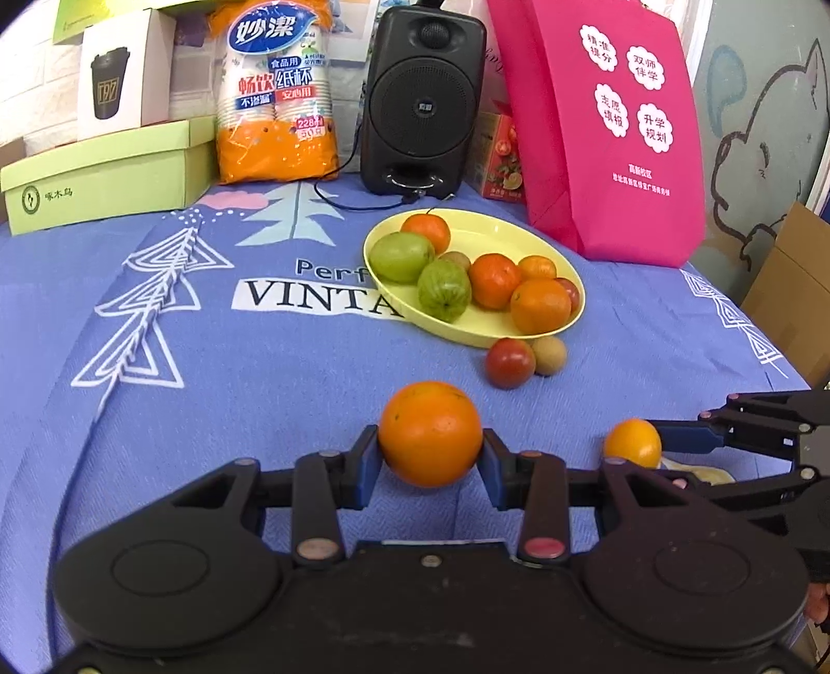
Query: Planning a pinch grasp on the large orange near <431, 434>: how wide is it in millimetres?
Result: Approximately 37mm.
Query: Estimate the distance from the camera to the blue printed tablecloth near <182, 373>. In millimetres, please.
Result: Approximately 182mm.
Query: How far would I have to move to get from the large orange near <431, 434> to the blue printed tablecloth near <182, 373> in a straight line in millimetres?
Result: Approximately 148mm.
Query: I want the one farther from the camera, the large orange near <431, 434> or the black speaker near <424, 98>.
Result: The black speaker.
